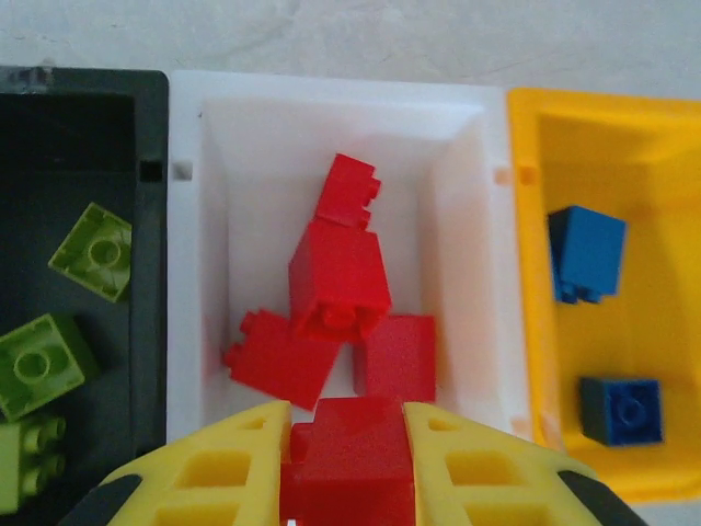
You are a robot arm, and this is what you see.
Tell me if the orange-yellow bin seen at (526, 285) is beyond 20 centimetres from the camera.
No.
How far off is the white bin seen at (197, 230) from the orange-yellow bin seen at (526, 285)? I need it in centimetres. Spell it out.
Eleven centimetres.
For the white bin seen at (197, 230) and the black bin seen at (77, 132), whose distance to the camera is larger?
The black bin.
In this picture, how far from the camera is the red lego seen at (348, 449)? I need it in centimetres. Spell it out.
Eight centimetres.
